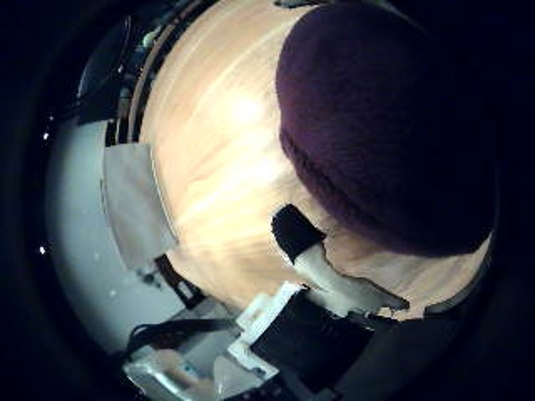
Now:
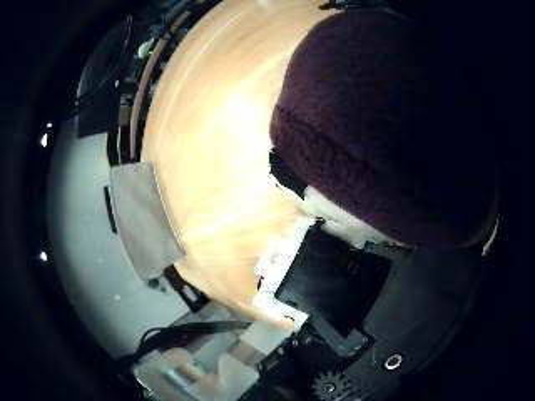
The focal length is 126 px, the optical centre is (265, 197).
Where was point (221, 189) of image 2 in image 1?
[224, 149]
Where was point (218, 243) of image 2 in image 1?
[215, 223]
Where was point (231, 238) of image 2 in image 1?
[232, 213]
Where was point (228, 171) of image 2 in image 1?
[235, 124]
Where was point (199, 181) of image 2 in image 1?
[198, 147]
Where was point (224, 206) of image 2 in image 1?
[227, 170]
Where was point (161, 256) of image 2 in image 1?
[151, 243]
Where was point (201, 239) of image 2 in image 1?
[196, 222]
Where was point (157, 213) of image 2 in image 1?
[151, 197]
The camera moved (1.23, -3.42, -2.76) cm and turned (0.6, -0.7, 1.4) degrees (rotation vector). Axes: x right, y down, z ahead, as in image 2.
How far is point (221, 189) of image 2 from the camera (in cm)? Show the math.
Match in image 1: (224, 149)
Lens distortion: small
Corrected for the turn = (224, 149) rotated by (-0.6, 0.7, -1.4) degrees = (225, 152)
Shift in y = 152 − 189 = -37 px
Pixels from centre = 152 − 197 = -45 px
Depth = (focal length × move down − pixels from centre × move ahead) ÷ shift = (126 × (-3.42) − (-45) × (-2.76)) ÷ (-37) = (-430.92 − 124.2) ÷ (-37) = -555.12 ÷ (-37) = 15.0 cm
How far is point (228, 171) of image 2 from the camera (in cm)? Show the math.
Match in image 1: (235, 124)
Lens distortion: too large to triangulate
Estimated depth ≈ 12.8 cm
